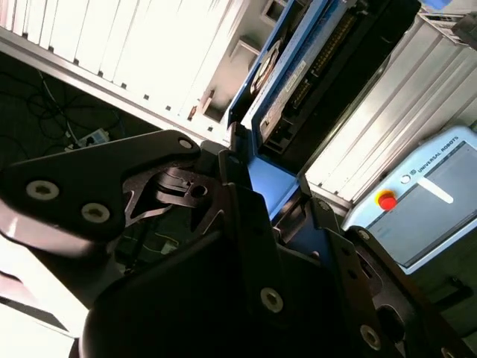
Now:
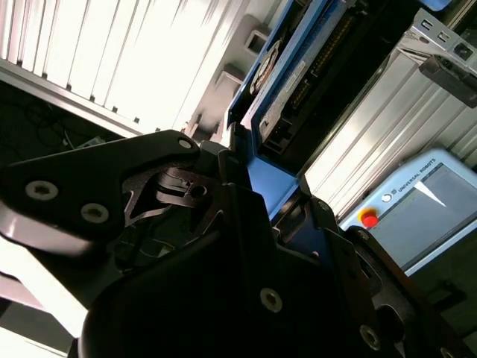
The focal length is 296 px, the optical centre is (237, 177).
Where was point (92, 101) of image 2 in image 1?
[100, 76]
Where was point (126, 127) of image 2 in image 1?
[135, 104]
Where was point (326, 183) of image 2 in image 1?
[340, 167]
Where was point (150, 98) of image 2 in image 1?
[160, 73]
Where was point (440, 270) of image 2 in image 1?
[446, 265]
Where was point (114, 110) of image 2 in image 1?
[123, 86]
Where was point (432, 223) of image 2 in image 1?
[451, 206]
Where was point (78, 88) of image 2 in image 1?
[86, 63]
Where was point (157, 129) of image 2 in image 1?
[167, 107]
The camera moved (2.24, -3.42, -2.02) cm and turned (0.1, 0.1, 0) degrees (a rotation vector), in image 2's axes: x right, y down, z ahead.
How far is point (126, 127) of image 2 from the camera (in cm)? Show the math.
Same point in image 1: (135, 104)
Lens distortion: small
With the camera's turn undone = (135, 104) rotated by (-0.1, -0.1, 0) degrees = (134, 105)
Shift in y = 105 - 127 = -22 px
Pixels from centre = 105 - 177 = -72 px
Depth = (focal length × move down - pixels from centre × move ahead) / shift = (296 × (-3.42) - (-72) × (-2.02)) / (-22) = (-1012.32 - 145.44) / (-22) = -1157.76 / (-22) = 52.6 cm
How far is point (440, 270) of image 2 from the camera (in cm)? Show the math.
Same point in image 1: (446, 265)
Lens distortion: small
With the camera's turn undone = (446, 265) rotated by (-0.1, -0.1, 0) degrees = (445, 265)
Shift in x = 445 - 440 = 5 px, too small to triangulate
Depth ≈ 183.4 cm
